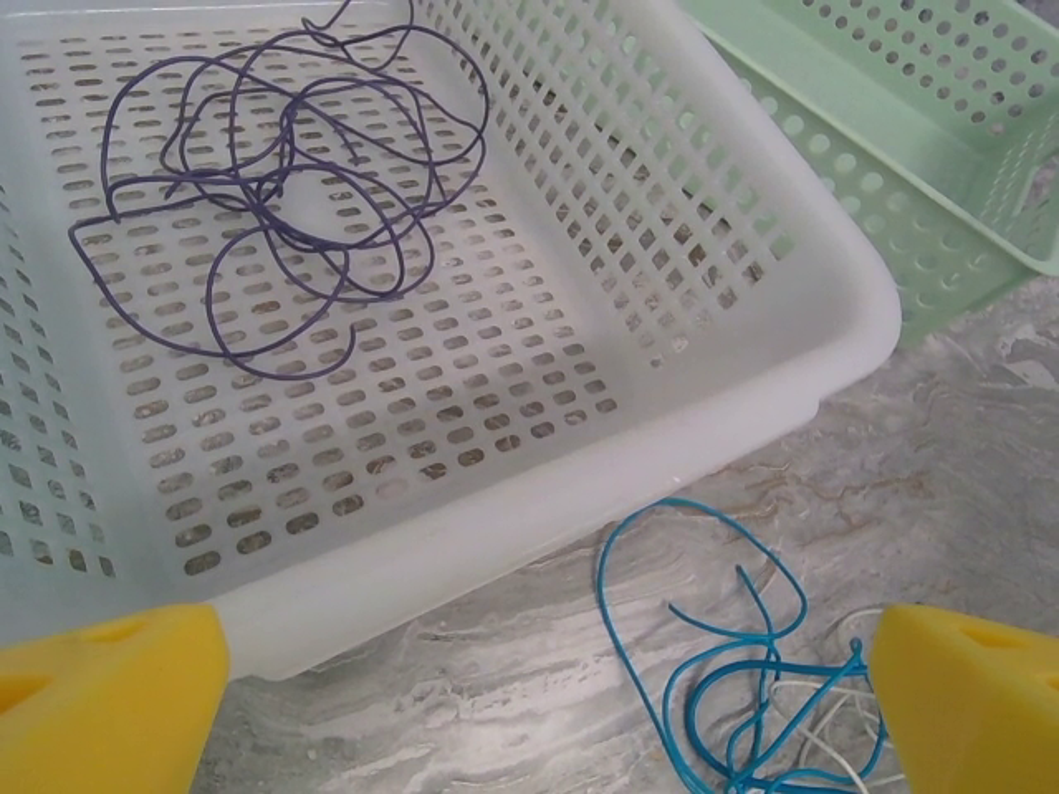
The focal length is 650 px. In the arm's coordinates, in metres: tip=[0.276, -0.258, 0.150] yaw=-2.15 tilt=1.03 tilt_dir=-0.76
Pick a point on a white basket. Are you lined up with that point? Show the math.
White basket: pixel (613, 338)
Spot straight below the gripper: (427, 725)
Error right in the picture ≈ 0.065 m
Error up in the picture ≈ 0.151 m
Picture right, in the arm's axes = (cos(yaw), sin(yaw)) = (cos(-2.15), sin(-2.15)) = (-0.547, -0.837)
Picture up, in the arm's axes = (-sin(yaw), cos(yaw)) = (0.837, -0.547)
Move = error right × picture right + error up × picture up = 0.065 × (-0.547, -0.837) + 0.151 × (0.837, -0.547) = (0.091, -0.137) m
Goal = tip + move = (0.276, -0.258) + (0.091, -0.137) = (0.367, -0.395) m
Length of the move = √(0.091² + (-0.137)²) = 0.164 m
Lined up (within 0.02 m)? 0.164 ≥ 0.02, so no
